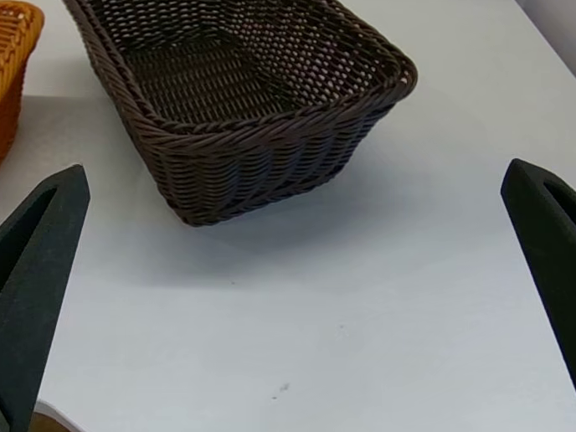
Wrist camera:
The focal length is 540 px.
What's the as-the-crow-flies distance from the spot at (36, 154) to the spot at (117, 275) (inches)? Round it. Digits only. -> 6
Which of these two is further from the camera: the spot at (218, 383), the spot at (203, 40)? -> spot at (203, 40)
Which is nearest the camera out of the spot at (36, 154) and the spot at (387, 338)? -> spot at (387, 338)
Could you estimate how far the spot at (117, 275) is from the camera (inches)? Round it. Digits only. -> 14
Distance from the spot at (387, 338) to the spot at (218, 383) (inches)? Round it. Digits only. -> 4
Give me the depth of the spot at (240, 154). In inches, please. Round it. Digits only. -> 13
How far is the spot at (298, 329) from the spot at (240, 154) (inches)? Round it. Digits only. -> 4
